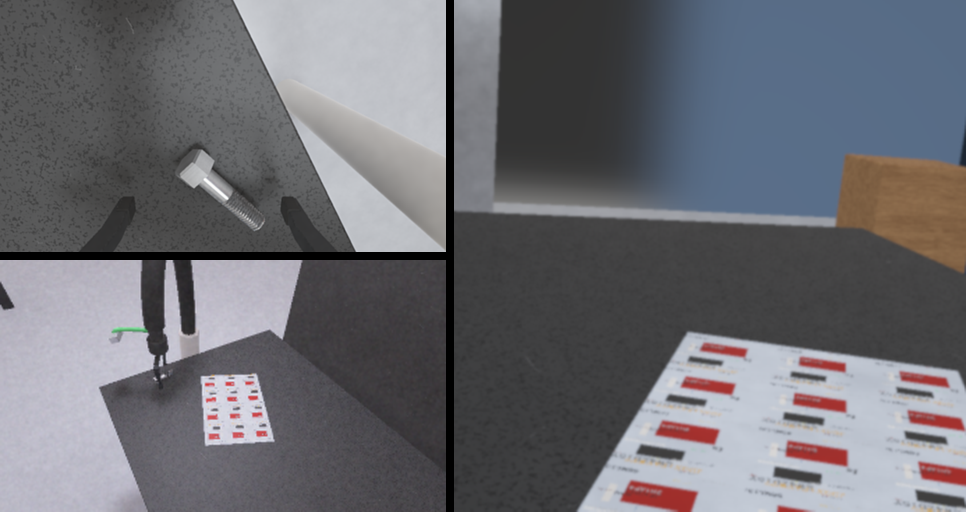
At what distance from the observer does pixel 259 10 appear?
806 mm

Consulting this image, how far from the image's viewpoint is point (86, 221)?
21.8 centimetres

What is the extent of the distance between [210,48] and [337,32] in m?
0.803

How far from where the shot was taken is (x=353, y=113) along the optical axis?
0.518 metres

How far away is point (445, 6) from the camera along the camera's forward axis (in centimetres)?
85.3

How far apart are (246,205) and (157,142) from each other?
0.278 feet

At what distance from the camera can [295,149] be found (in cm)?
21.1

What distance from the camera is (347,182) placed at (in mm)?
1047

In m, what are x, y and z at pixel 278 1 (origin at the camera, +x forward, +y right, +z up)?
(0.803, 0.167, 0.377)

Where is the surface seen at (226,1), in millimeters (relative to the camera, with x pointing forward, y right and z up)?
(170, 2, 81)

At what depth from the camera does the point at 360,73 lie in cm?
90.3

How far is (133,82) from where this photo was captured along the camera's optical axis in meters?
0.182

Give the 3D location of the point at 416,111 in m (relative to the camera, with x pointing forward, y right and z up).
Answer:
(0.967, 0.678, 0.051)

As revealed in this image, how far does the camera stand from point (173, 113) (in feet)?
0.631

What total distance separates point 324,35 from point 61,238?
87.1 centimetres
